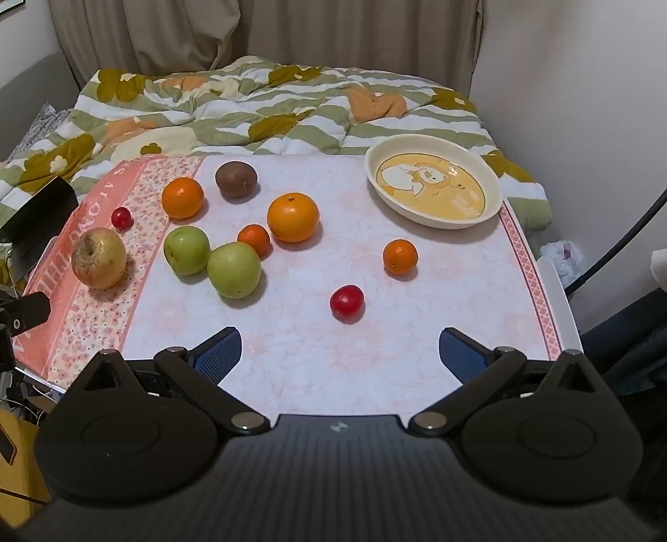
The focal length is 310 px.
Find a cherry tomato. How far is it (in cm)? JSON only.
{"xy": [346, 302], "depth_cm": 28.7}
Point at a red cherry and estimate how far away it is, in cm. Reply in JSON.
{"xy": [121, 217], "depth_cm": 34.3}
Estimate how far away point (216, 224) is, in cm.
36.9
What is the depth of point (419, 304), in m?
0.31
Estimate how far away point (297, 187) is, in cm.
41.6
